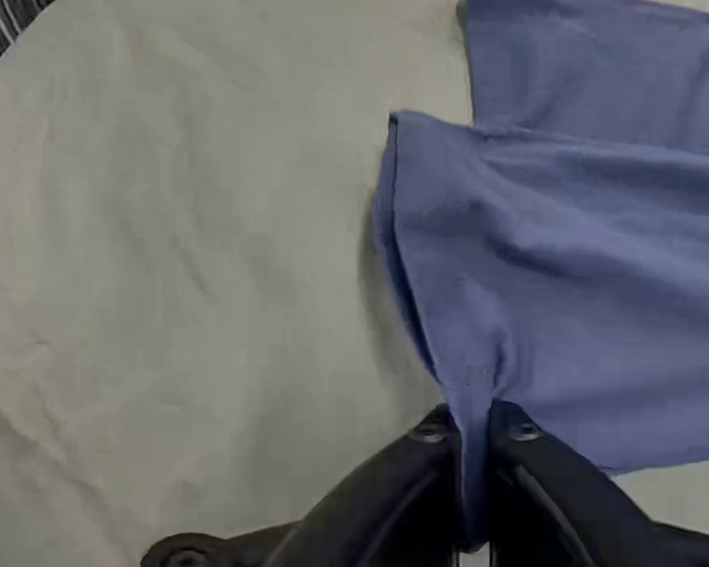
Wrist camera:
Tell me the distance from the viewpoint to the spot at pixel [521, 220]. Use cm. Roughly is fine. 16cm.
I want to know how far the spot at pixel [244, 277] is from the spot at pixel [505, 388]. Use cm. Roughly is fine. 13cm.
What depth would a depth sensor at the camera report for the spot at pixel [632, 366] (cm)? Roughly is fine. 15cm.
